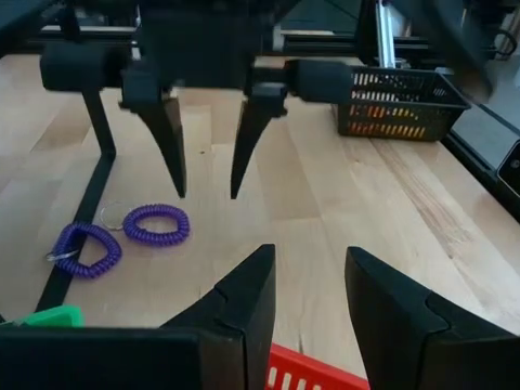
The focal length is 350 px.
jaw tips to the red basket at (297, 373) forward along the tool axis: 2.3 centimetres
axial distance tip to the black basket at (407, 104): 30.7 centimetres
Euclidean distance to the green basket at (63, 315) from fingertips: 12.8 centimetres
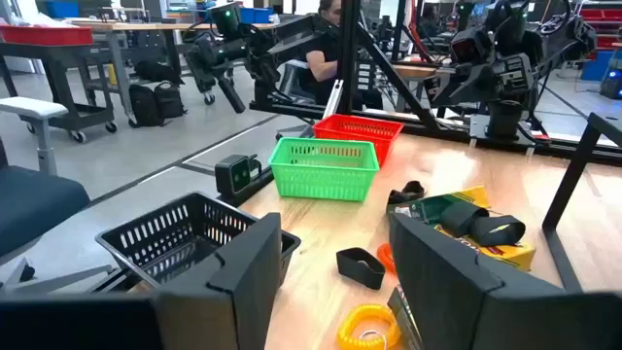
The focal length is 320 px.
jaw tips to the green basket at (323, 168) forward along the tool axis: 30.9 centimetres
